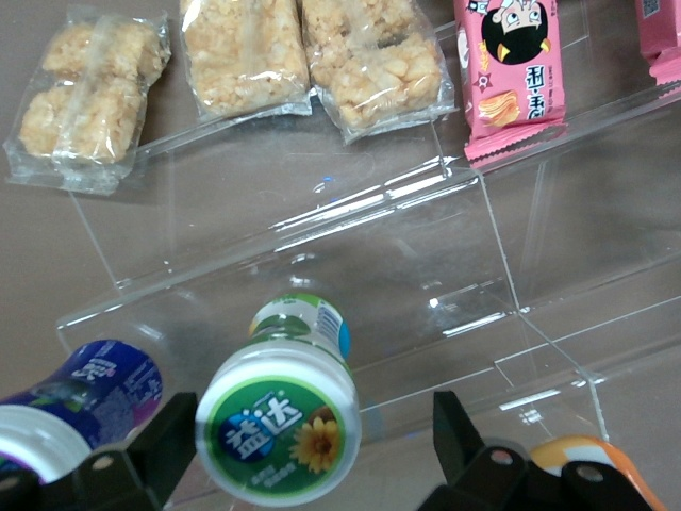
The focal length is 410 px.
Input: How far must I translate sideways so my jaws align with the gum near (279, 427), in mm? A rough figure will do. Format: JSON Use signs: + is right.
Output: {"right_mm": -12}
